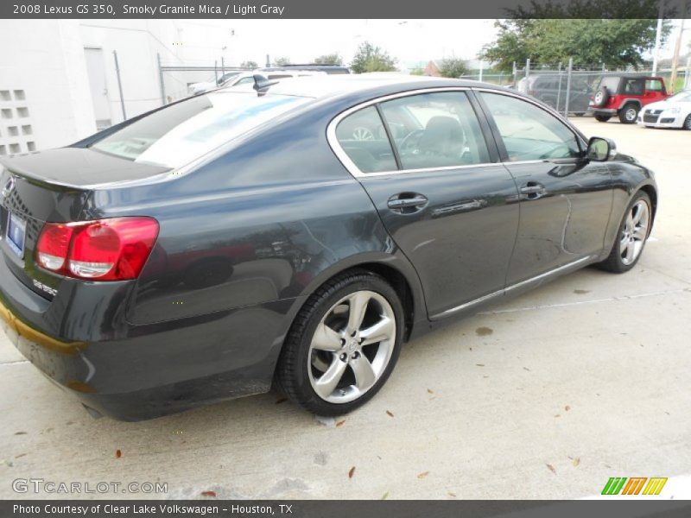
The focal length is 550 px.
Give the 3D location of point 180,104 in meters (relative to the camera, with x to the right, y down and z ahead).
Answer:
(-1.00, -0.94, 3.30)

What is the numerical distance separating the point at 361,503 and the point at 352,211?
124cm

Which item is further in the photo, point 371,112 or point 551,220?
point 551,220

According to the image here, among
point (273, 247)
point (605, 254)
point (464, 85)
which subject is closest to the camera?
point (273, 247)

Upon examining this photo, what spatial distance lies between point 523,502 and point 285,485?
3.21 ft

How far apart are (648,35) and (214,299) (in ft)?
124

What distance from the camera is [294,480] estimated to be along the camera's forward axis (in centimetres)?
231

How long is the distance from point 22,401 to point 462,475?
224 centimetres

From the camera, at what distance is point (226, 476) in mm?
2330

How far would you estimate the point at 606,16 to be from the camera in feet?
107

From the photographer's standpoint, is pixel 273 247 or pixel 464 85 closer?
pixel 273 247

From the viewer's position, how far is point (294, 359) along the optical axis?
2422 mm

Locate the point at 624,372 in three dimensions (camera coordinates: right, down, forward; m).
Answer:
(1.62, 0.66, 3.17)

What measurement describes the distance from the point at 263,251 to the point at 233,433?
982mm

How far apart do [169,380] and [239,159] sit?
37.0 inches

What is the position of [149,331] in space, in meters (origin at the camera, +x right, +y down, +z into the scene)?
(-0.71, 0.26, 1.99)

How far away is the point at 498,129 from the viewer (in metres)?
3.34

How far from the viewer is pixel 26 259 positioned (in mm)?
2156

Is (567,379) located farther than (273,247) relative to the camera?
Yes

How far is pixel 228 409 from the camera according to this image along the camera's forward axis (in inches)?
110

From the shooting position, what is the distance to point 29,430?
2.59m

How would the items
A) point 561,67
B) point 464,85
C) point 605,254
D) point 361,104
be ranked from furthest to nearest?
point 561,67 → point 605,254 → point 464,85 → point 361,104

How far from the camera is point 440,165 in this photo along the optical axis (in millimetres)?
3010
